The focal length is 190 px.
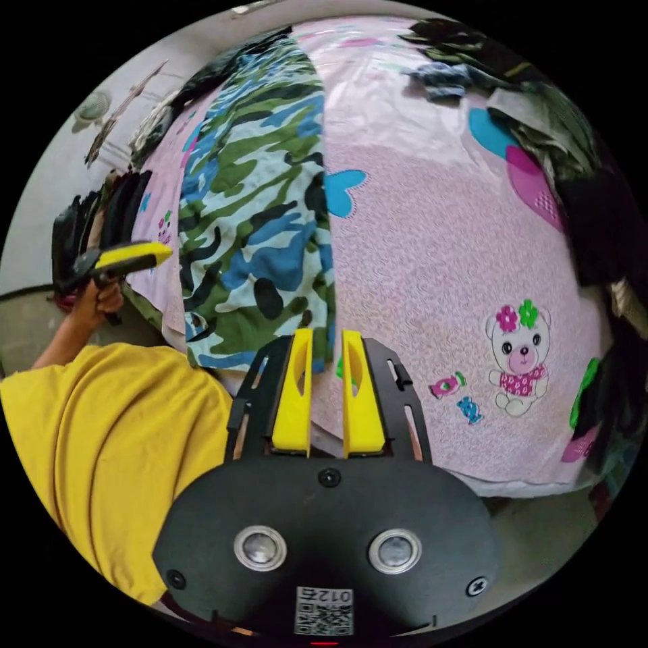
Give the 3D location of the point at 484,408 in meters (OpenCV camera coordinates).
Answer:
(0.203, 0.098, 0.179)

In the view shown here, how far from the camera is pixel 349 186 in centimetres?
20.3

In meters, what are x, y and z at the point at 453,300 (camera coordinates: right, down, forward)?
(0.146, -0.035, 0.184)

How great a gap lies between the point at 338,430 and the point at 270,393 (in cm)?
19.6

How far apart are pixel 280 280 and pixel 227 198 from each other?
175 millimetres

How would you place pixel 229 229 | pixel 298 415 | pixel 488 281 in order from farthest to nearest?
1. pixel 229 229
2. pixel 488 281
3. pixel 298 415

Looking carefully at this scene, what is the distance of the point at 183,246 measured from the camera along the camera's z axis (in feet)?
0.84

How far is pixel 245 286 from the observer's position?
0.24m

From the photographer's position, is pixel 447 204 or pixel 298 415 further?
pixel 447 204

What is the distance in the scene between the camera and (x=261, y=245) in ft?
0.73

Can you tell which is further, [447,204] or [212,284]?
[212,284]

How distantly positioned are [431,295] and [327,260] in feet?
0.42

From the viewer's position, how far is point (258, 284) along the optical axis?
0.774 feet

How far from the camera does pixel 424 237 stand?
18.5cm

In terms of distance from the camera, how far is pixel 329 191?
0.21 meters

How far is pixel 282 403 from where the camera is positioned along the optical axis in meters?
0.07

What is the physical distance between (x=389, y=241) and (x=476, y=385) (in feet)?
0.67

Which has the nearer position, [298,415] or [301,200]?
[298,415]

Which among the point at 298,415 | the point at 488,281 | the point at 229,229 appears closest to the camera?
the point at 298,415

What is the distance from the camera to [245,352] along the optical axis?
0.26 meters

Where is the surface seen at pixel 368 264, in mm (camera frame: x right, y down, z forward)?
(50, -77, 210)

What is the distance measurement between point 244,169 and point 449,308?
356 millimetres

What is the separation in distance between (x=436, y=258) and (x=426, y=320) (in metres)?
0.07
